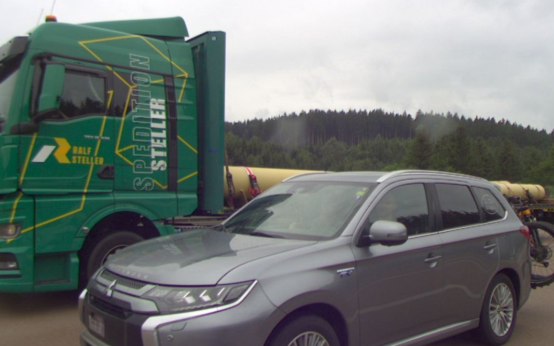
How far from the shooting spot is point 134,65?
6950mm

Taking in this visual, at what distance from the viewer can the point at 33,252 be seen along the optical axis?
689 centimetres

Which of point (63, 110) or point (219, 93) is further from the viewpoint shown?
point (219, 93)

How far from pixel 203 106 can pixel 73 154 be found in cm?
201

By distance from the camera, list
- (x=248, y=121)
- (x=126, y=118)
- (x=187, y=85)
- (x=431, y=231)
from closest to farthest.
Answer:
(x=431, y=231) < (x=126, y=118) < (x=187, y=85) < (x=248, y=121)

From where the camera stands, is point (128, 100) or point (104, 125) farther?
point (128, 100)

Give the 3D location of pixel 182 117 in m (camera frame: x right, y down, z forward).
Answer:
(-1.34, -0.76, 7.34)

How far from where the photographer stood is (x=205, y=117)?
7657 millimetres

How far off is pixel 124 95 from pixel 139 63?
18.8 inches

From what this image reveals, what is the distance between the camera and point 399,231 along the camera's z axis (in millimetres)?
4026

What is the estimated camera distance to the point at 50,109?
621 cm

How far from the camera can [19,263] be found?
6.81 metres

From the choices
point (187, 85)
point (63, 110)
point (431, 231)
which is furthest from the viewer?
point (187, 85)

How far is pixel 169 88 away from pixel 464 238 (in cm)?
448

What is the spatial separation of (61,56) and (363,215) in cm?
405

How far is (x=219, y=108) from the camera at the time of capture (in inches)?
329

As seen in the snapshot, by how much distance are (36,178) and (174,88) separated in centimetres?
217

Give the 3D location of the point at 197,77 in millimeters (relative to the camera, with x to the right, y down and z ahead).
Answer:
(-1155, -1344, 7569)

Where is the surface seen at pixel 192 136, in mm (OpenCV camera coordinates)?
(-1215, -503, 7446)

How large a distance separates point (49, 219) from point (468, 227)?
4.95 m

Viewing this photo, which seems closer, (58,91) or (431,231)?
(431,231)

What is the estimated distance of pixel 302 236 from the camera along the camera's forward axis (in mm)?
4070

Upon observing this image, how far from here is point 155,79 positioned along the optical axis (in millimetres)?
7169
